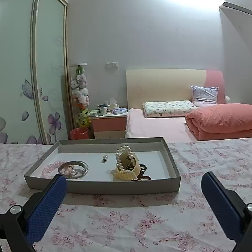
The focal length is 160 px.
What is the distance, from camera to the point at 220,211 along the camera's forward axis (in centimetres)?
7.1

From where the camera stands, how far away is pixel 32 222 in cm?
6.0

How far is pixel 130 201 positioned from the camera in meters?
0.269

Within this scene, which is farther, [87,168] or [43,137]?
[43,137]

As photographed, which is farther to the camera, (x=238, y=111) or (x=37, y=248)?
(x=238, y=111)

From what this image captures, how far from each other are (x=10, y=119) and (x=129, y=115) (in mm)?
1346

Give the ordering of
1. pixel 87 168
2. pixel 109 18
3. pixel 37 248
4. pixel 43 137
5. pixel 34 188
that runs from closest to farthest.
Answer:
pixel 37 248
pixel 34 188
pixel 87 168
pixel 43 137
pixel 109 18

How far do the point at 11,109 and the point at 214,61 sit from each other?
2632 millimetres

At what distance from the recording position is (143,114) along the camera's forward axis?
2.001m

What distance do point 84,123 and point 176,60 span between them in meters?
1.576

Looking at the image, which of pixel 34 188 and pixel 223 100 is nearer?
pixel 34 188

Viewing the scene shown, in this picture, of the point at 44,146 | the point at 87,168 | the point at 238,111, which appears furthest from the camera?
the point at 238,111

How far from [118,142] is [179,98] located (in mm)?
1930

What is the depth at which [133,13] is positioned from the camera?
6.382 feet

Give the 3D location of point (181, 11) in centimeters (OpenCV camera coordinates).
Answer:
(79.7, -172.2, 188.3)

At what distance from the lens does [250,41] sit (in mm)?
1897

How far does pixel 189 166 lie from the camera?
1.167 ft

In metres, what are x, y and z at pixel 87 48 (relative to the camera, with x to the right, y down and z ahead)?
(-0.566, -1.123, 2.130)

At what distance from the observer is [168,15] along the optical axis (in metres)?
1.921

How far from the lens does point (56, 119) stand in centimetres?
193.5

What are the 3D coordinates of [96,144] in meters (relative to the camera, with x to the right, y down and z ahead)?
(-0.087, 0.055, 0.474)

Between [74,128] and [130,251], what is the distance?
2.407 metres

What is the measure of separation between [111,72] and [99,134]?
874mm
